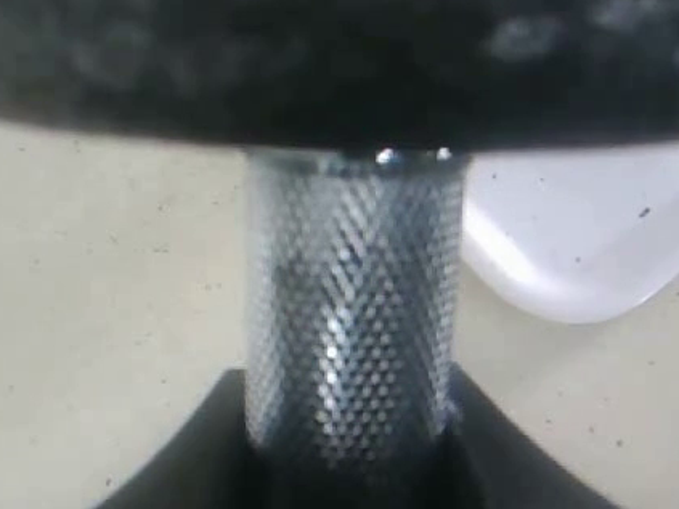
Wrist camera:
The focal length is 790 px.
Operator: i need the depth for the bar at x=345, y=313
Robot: 85 mm
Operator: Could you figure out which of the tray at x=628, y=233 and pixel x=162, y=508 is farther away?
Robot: the tray at x=628, y=233
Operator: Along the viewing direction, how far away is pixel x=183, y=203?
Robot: 277 mm
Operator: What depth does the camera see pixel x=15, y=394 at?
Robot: 250 mm
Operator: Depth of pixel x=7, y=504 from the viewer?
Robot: 236 mm
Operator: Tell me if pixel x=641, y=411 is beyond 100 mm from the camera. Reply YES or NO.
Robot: YES
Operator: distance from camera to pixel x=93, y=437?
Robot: 243 mm
